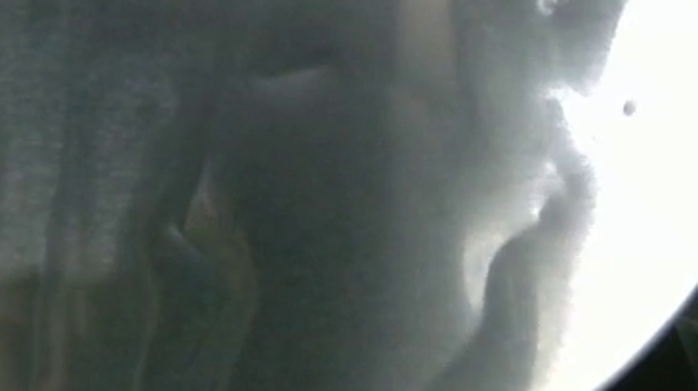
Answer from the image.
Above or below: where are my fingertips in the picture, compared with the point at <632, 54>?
below

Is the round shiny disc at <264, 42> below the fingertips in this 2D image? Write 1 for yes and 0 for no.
0

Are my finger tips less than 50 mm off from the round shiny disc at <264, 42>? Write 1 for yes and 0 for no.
0

